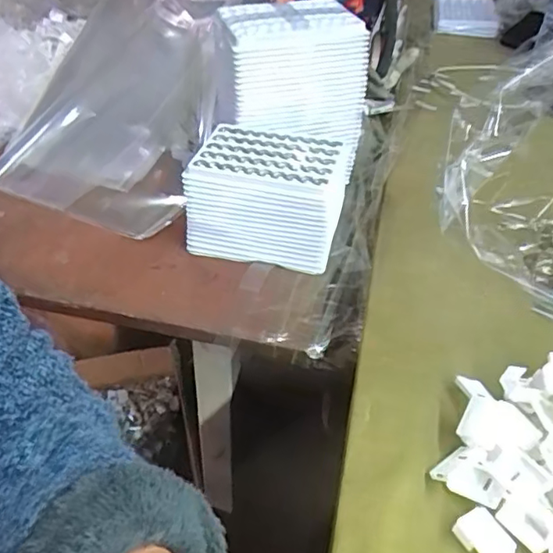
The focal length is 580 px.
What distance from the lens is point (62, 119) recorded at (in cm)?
66.0

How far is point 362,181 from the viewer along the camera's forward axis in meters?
0.589

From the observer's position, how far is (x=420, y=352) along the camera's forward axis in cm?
37.9

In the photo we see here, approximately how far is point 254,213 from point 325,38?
0.171 m

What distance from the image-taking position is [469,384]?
35.4 centimetres

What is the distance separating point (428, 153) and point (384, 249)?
0.161m

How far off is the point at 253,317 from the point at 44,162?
0.335m

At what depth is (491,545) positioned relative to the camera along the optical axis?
28.6cm

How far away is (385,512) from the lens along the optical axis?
0.299 m

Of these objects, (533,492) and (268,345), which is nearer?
(533,492)

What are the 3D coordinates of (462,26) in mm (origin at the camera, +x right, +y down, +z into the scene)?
(270, -363, 849)

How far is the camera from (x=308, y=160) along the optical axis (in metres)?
0.485

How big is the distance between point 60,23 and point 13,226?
441mm

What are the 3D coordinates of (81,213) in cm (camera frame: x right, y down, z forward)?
(-19.7, -6.4, 57.3)

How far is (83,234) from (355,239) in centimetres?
25.6

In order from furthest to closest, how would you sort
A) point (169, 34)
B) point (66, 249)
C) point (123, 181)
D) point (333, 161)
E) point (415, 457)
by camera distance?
point (169, 34) → point (123, 181) → point (66, 249) → point (333, 161) → point (415, 457)

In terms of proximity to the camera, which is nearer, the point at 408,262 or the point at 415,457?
the point at 415,457

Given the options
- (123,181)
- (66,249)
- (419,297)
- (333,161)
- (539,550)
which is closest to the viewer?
(539,550)

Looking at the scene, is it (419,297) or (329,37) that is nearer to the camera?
(419,297)

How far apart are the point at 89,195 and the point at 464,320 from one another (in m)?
0.393

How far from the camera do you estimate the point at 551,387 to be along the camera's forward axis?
1.112ft

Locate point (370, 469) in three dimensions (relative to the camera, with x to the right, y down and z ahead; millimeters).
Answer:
(51, 105, 318)

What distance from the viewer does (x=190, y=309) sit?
1.547ft
